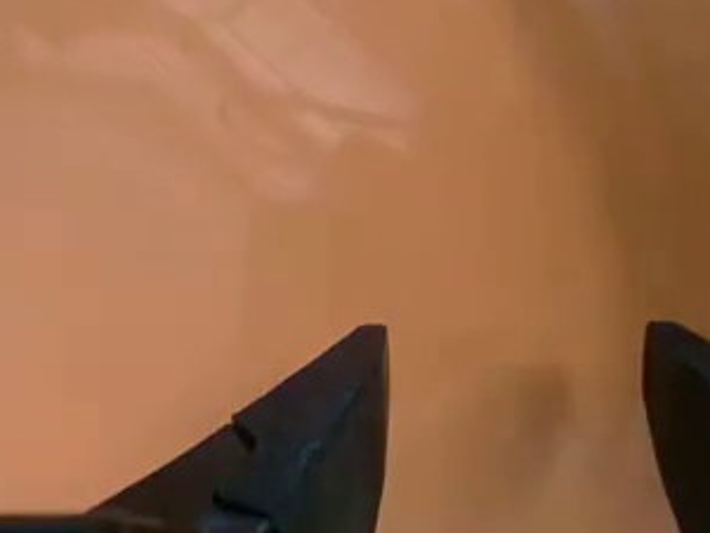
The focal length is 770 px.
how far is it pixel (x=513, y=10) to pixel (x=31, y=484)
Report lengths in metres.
0.119 metres

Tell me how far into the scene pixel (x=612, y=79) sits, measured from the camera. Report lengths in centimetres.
10.6 centimetres

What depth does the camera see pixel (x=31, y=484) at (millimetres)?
149 millimetres

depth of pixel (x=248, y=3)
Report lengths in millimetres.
124 millimetres

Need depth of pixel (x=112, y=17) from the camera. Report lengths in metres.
0.131 metres

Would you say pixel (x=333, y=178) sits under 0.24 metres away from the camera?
yes

